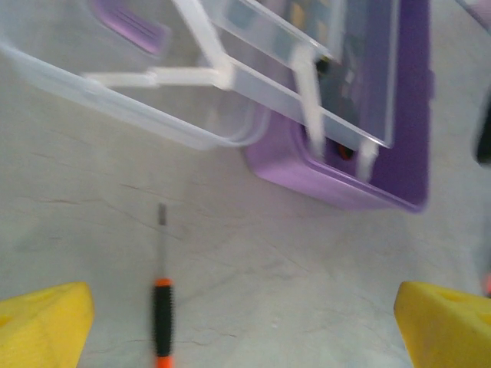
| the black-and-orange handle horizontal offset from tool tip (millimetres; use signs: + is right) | -51 |
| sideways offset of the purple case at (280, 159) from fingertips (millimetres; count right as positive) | +27 |
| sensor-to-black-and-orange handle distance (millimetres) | 194 |
